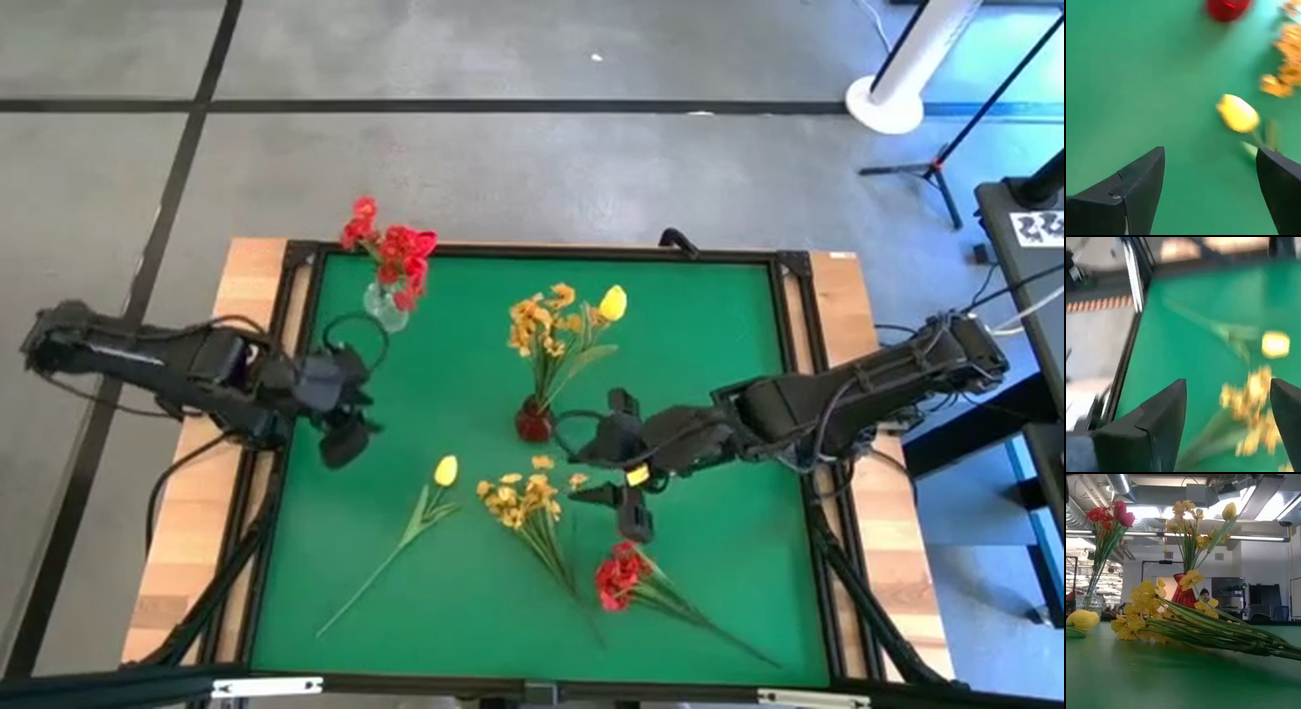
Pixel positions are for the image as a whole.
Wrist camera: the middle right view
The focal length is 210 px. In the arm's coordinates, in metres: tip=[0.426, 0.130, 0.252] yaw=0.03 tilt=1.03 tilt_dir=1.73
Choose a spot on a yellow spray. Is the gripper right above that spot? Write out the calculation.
Yellow spray: pixel (1252, 400)
Going straight down, the gripper lands at: (1253, 468)
Error right in the picture ≈ 0.012 m
Error up in the picture ≈ 0.085 m
Picture right, in the arm's axes = (cos(yaw), sin(yaw)) = (cos(0.03), sin(0.03)) = (1.000, 0.030)
Picture up, in the arm's axes = (-sin(yaw), cos(yaw)) = (-0.030, 1.000)
Move = error right * picture right + error up * picture up = 0.012 * (1.000, 0.030) + 0.085 * (-0.030, 1.000) = (0.009, 0.085) m
Goal = tip + move = (0.426, 0.130) + (0.009, 0.085) = (0.435, 0.215) m
Distance to move = sqrt(0.009^2 + 0.085^2) = 0.085 m
Lined up (within 0.02 m)? 0.085 >= 0.02, so no
